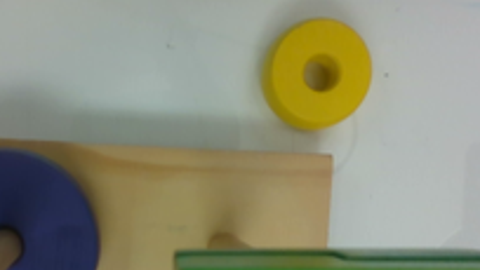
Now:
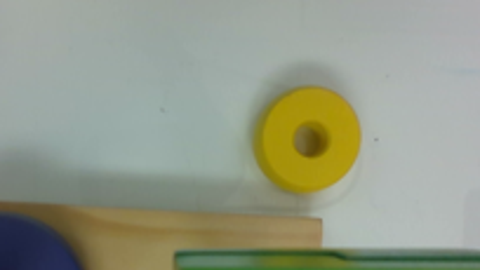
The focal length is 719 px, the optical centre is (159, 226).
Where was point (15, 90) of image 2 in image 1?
[17, 26]
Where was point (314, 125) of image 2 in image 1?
[324, 58]
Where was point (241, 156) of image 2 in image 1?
[249, 93]
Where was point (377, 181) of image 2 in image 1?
[387, 119]
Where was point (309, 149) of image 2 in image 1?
[319, 83]
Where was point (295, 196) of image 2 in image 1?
[304, 131]
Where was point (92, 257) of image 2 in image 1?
[100, 195]
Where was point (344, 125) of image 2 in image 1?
[355, 59]
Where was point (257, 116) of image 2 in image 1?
[265, 52]
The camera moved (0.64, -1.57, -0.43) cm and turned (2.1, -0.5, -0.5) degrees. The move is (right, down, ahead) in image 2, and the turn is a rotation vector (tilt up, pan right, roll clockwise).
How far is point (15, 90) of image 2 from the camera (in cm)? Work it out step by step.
Same point in image 1: (17, 26)
Lens distortion: small
Corrected for the turn = (17, 26) rotated by (-2.1, 0.5, 0.5) degrees = (26, 53)
Parallax in y = 53 - 90 = -37 px
Pixels from centre = 53 - 226 = -173 px
Depth = (focal length * move down - pixels from centre * move ahead) / parallax = (719 * (-1.57) - (-173) * (-0.43)) / (-37) = (-1128.83 - 74.39) / (-37) = -1203.22 / (-37) = 32.5 cm
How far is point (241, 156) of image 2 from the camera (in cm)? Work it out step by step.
Same point in image 1: (249, 93)
Lens distortion: small
Corrected for the turn = (249, 93) rotated by (-2.1, 0.5, 0.5) degrees = (256, 121)
Parallax in y = 121 - 156 = -35 px
Pixels from centre = 121 - 226 = -105 px
Depth = (focal length * move down - pixels from centre * move ahead) / parallax = (719 * (-1.57) - (-105) * (-0.43)) / (-35) = (-1128.83 - 45.15) / (-35) = -1173.98 / (-35) = 33.5 cm
